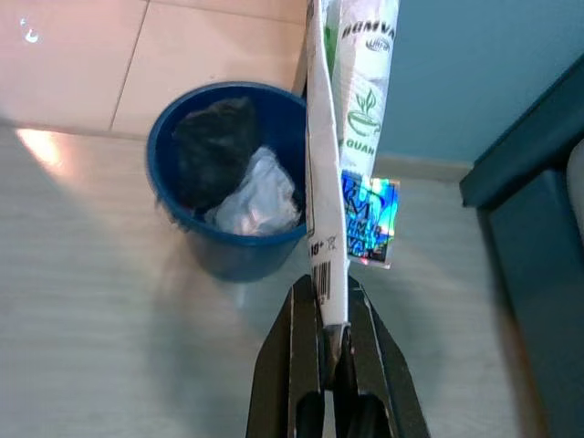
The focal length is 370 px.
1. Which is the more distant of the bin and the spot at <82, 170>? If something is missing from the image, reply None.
The spot at <82, 170> is the farther one.
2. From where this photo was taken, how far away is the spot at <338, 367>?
The spot at <338, 367> sits about 7.6 cm away.
